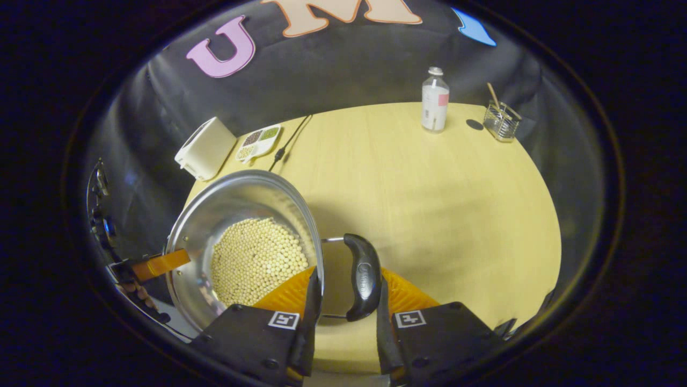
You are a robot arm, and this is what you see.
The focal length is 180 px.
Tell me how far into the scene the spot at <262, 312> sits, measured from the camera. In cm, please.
approximately 6 centimetres
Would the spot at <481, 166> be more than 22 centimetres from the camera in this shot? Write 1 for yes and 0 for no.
1
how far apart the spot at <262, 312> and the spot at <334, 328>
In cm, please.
approximately 23 centimetres
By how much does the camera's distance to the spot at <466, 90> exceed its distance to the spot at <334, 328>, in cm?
approximately 16 centimetres
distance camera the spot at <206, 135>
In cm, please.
approximately 42 centimetres
